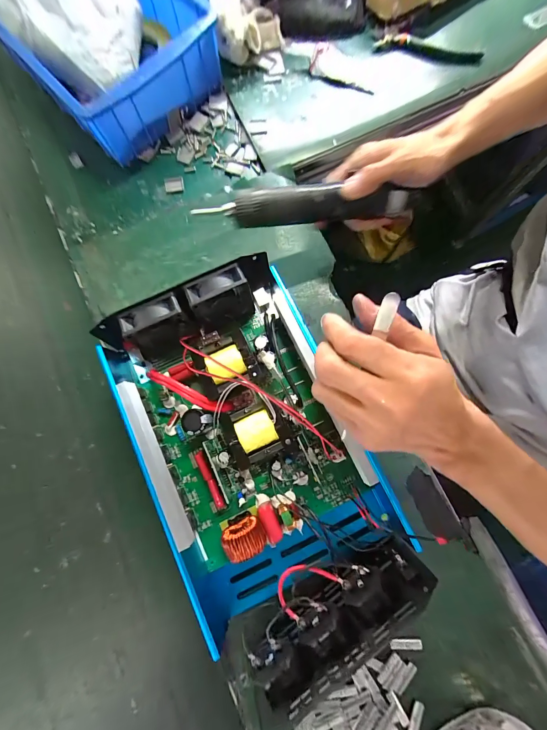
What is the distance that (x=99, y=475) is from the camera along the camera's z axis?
1.167 feet

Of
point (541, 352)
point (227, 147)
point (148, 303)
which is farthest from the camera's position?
point (227, 147)

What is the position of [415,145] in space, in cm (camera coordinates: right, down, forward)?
(13.6, -21.0, 29.3)

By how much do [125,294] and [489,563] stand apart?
0.516 metres

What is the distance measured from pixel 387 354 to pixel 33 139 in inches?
21.70

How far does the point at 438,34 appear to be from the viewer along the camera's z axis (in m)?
0.410

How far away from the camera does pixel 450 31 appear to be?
40.8 centimetres

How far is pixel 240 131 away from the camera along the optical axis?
415 mm

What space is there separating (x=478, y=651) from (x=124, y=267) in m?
0.574

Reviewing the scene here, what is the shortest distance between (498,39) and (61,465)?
30.01 inches

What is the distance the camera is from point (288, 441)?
0.937 feet

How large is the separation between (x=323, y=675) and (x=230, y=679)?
11.5 centimetres

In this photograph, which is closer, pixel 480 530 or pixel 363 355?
pixel 363 355

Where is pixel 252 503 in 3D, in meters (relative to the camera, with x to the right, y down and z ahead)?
(-0.021, 0.142, 0.315)

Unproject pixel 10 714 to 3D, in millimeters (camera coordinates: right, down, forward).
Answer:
(-696, 924, 811)

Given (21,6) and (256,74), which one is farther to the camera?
(256,74)

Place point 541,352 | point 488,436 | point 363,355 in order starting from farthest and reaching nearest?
point 541,352 → point 488,436 → point 363,355

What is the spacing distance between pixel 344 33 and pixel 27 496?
723 mm

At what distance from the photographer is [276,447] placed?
0.948 ft

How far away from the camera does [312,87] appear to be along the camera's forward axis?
0.414 m

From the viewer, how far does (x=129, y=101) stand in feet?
1.138

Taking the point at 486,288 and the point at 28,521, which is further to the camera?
the point at 486,288

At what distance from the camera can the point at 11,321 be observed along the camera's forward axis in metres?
0.387
